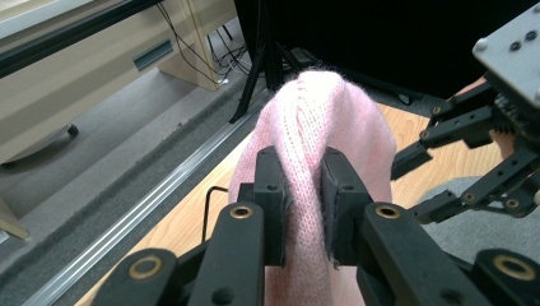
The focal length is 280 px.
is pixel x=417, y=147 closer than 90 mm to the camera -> No
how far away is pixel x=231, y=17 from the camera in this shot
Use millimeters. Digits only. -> 1605
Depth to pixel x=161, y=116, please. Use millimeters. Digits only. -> 1577
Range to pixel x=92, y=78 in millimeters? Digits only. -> 1131
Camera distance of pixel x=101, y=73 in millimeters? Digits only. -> 1150
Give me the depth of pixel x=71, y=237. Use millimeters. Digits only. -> 1120
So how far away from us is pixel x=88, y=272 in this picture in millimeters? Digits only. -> 1016
